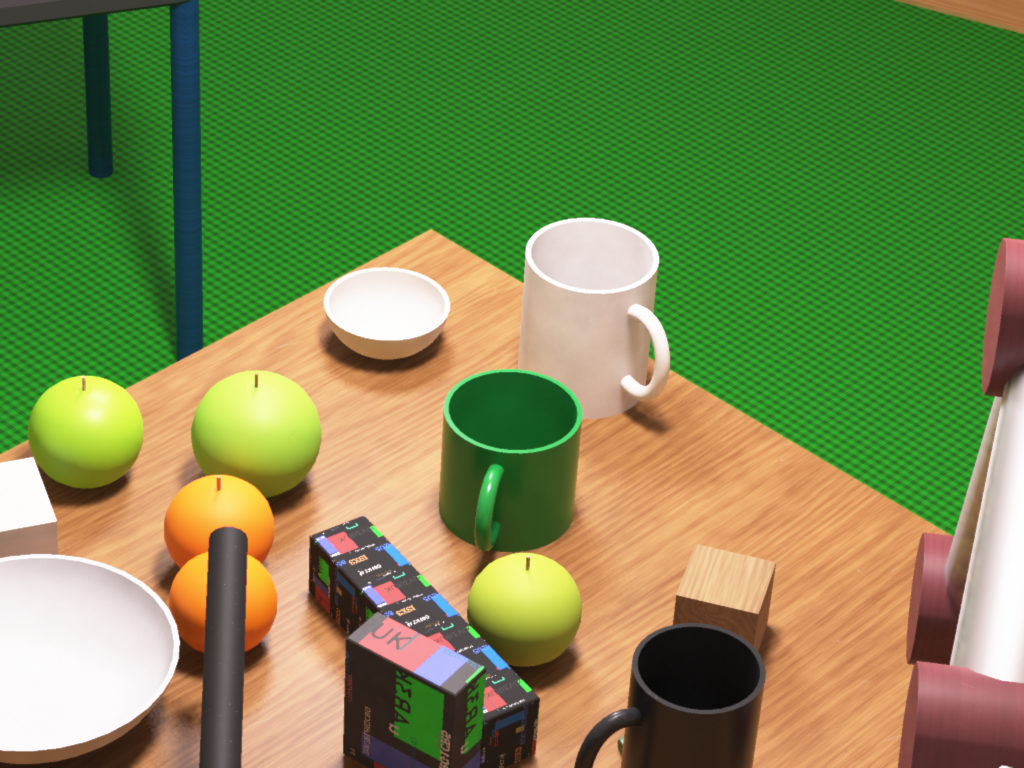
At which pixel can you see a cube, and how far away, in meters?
[726, 592], 1.682 meters

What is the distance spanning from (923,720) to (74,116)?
236.8 centimetres

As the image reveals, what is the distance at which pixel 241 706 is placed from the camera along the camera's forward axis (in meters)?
1.514

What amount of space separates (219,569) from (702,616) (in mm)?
298

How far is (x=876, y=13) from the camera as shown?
11.899 ft

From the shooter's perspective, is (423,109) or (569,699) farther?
(423,109)

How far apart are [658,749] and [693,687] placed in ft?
0.223

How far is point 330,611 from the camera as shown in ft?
5.639

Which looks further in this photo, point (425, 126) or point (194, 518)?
point (425, 126)

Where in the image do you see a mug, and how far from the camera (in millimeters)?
(589, 322), 1844 millimeters

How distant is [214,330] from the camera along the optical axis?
9.840 ft

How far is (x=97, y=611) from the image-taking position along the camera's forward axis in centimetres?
168.4

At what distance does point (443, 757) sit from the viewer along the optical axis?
1573 mm

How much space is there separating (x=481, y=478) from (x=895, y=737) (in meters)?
0.296

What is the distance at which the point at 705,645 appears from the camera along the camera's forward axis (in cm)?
156.6

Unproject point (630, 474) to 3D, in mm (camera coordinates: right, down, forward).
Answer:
(77, 59, 1847)

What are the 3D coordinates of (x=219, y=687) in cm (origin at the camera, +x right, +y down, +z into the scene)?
(-15.5, 16.1, 151.2)

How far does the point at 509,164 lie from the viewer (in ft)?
10.800

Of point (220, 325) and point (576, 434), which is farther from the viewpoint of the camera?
point (220, 325)
